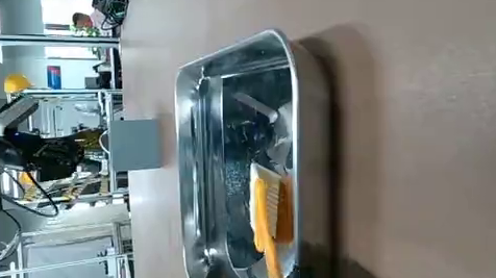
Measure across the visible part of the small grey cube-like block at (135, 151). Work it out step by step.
Actual size ~ 8.6 cm
Endpoints: (133, 120), (137, 169)
Apparent size = sqrt((137 - 133)**2 + (169 - 120)**2) = 49 px
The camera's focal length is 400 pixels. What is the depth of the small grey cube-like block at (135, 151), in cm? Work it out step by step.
Distance from the camera = focal length * actual size / apparent size = 400 * 8.6 / 49 = 70.2 cm
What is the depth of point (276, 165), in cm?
23.2
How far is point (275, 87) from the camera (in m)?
0.226
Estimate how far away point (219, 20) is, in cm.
33.0
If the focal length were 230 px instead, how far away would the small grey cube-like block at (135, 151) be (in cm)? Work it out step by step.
Distance from the camera = focal length * actual size / apparent size = 230 * 8.6 / 49 = 40.4 cm
